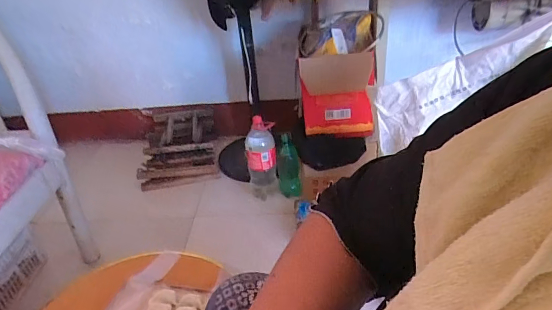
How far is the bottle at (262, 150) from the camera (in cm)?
140.7
